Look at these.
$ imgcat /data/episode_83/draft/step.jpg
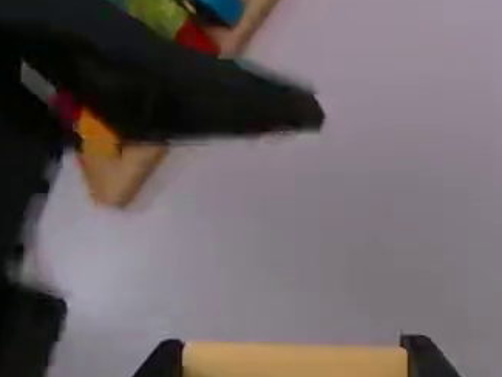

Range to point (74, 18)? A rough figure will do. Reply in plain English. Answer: Roughly 5 inches.
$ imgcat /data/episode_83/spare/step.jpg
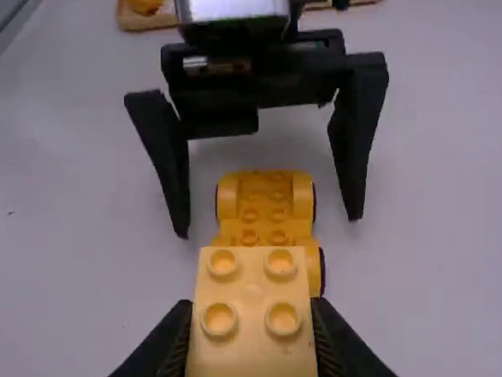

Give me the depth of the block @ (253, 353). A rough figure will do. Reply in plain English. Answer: It's about 3 inches away.
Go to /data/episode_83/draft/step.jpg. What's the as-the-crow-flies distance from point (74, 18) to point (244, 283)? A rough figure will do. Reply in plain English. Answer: Approximately 11 inches.
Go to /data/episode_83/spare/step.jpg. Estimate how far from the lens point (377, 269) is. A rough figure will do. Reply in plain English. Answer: It's 7 inches away.
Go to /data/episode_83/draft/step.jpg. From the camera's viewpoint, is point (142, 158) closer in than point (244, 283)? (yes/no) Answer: no
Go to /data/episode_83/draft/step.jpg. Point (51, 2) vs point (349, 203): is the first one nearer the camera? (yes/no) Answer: yes
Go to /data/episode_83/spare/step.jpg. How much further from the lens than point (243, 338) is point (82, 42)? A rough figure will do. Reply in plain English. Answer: Roughly 13 inches farther from the camera.
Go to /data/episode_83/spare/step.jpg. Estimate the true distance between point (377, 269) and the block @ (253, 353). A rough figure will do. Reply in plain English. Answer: Around 5 inches.
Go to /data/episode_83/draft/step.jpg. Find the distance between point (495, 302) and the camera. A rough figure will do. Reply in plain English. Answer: 11 inches from the camera.
